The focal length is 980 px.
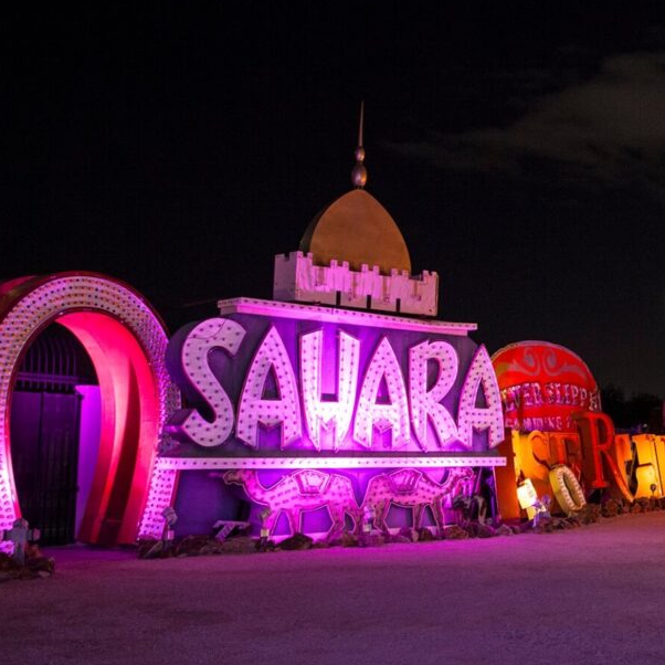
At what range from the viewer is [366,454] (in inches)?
666

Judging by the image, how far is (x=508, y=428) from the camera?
2100 centimetres

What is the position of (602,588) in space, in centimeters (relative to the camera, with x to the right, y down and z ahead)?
(314, 297, 1125)

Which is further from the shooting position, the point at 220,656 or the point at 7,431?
the point at 7,431

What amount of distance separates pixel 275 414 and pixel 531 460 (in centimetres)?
794

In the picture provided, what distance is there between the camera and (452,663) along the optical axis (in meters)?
7.39

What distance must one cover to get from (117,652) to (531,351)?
1806 cm

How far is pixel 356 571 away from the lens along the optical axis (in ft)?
41.2

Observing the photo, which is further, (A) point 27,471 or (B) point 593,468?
(B) point 593,468

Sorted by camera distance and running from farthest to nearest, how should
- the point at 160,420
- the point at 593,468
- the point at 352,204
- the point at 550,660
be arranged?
the point at 593,468, the point at 352,204, the point at 160,420, the point at 550,660

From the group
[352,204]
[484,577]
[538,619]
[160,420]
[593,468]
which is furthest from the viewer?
[593,468]

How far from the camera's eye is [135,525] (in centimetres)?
1487

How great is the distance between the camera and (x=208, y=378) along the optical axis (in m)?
14.8

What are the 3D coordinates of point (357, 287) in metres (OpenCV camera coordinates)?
(0.45, -0.80, 17.58)

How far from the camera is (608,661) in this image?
750 centimetres

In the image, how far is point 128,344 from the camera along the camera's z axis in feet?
49.2

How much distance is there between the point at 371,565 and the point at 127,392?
193 inches

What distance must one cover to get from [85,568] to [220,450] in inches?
124

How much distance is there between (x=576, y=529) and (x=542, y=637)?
11.6 meters

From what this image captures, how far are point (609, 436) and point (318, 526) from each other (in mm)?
10535

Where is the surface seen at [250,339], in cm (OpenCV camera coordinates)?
(-132, 12, 1573)

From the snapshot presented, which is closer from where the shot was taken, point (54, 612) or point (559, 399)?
point (54, 612)

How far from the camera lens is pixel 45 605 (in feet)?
31.5
